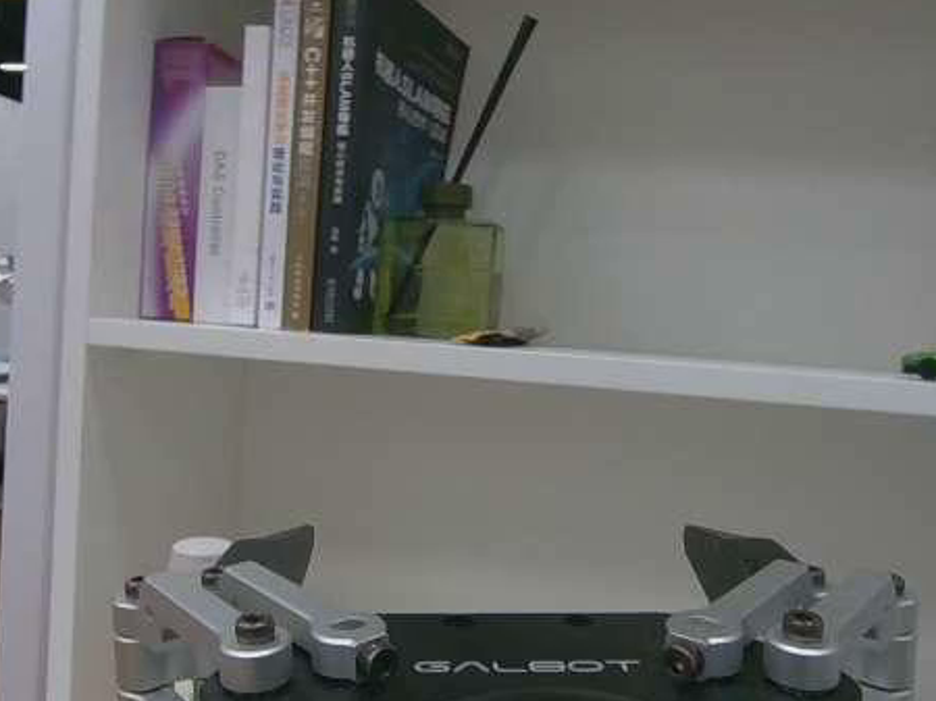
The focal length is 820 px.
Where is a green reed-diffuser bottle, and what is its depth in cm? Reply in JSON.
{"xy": [439, 290], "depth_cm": 60.6}
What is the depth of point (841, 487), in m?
0.671
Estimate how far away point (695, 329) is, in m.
0.688
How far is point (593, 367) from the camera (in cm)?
47.5
